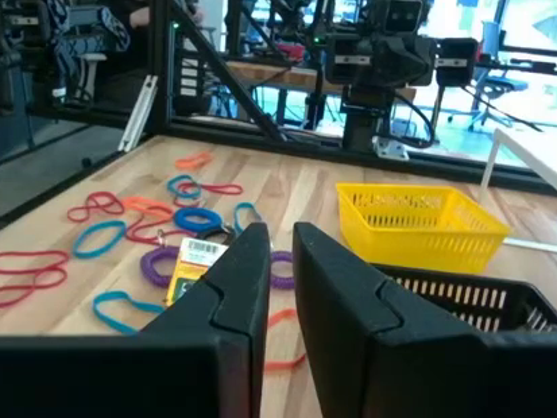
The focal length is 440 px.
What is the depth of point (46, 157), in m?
2.917
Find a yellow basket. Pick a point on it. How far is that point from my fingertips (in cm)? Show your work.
Where the fingertips would meet: at (290, 247), depth ≈ 10.9 cm
Yellow basket: at (390, 237), depth ≈ 42.5 cm
Ahead = object depth - fingertip depth = 42.5 - 10.9 = 31.6 cm
Right of the fingertips ≈ 12.8 cm
Down from the fingertips ≈ 4.5 cm
Straight-line distance = sqrt(ahead^2 + right^2 + down^2) = sqrt(31.6^2 + 12.8^2 + 4.5^2) = 34.4 cm
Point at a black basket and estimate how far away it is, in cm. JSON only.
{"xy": [498, 304], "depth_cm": 34.5}
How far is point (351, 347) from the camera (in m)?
0.070
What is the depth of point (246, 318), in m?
0.062
